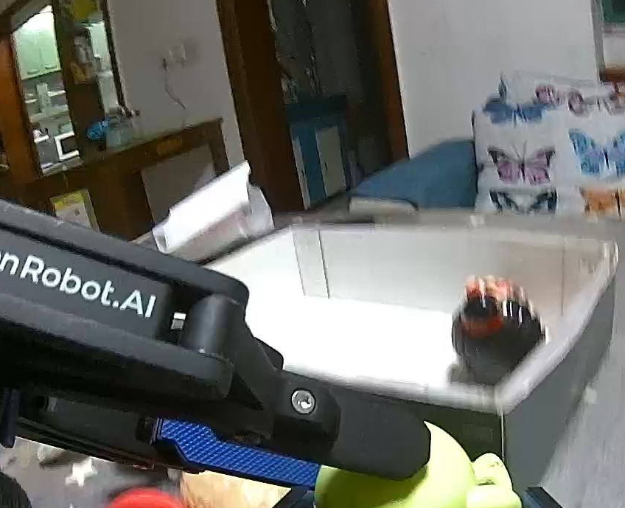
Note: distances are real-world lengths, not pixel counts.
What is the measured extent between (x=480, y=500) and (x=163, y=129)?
118.33 inches

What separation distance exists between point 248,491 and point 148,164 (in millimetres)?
2346

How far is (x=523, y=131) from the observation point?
5.261ft

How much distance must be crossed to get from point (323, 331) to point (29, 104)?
469.2 cm

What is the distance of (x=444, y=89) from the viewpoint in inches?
81.87

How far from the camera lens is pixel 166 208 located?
3128 millimetres

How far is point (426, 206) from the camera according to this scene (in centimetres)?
144.9

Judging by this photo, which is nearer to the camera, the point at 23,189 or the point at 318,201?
the point at 23,189

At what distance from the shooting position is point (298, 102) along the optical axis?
3.551m

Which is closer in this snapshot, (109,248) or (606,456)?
(109,248)

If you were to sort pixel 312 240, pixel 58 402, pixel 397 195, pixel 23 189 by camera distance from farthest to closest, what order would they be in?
pixel 23 189 > pixel 397 195 > pixel 312 240 > pixel 58 402

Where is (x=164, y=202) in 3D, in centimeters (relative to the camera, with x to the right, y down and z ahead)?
(-85.7, -32.0, 310.3)

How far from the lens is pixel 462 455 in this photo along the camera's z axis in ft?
0.426

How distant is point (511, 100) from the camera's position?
67.42 inches

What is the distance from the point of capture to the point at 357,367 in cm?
36.0

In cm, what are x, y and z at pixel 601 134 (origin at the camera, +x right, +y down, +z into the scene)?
(83.5, -39.5, 145.8)

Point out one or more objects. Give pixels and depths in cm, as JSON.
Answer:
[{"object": "white open box", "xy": [564, 328], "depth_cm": 22.1}, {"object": "red-and-black toy", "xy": [494, 317], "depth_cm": 26.9}, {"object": "butterfly pillow", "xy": [572, 144], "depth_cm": 150.3}]

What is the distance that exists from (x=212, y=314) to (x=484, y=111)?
183.5 centimetres
